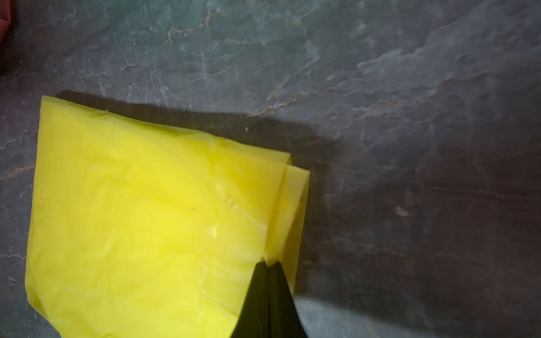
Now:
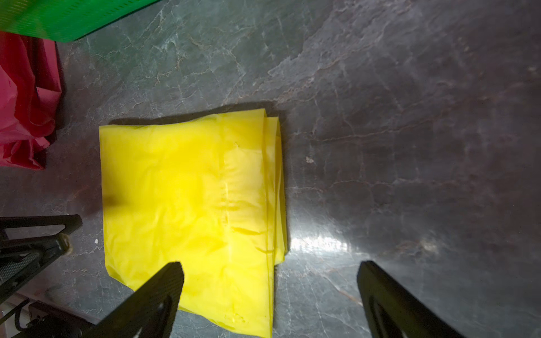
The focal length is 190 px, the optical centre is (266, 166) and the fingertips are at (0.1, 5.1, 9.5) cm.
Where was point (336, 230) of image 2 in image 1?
[425, 322]
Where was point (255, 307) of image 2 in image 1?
out of view
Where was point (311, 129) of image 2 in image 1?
[415, 166]
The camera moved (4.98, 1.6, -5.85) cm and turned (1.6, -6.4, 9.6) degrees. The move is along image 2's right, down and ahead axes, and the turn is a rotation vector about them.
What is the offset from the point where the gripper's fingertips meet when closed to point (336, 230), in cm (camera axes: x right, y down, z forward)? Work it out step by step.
In image 1: (425, 322)
Lens distortion: small
With the camera's turn undone = (425, 322) rotated by (-1.6, 6.4, -9.6) degrees = (499, 316)
Disparity in x = 499 - 336 = 163 px
Pixels from centre = 499 - 266 = 233 px
Depth = (focal length * move right - pixels from centre * move ahead) / disparity = (190 * 4.98 - 233 * (-5.85)) / 163 = (946.2 - (-1363.05)) / 163 = 2309.25 / 163 = 14.2 cm
Right of the camera ≈ 5.2 cm
Down from the camera ≈ 4.4 cm
From the fingertips = (right, down, depth) - fingertips = (5.2, 4.4, 14.2) - (0.1, 5.1, 9.5) = (5.1, -0.7, 4.7) cm
Between the fingers? no
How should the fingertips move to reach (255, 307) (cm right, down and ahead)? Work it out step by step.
In image 1: out of view, so can't triangulate
Depth by eye ≈ 16.1 cm
Right of the camera ≈ -0.9 cm
Down from the camera ≈ 11.1 cm
From the fingertips = (right, down, depth) - fingertips = (-0.9, 11.1, 16.1) - (0.1, 5.1, 9.5) = (-1.0, 6.0, 6.6) cm
Between the fingers? no
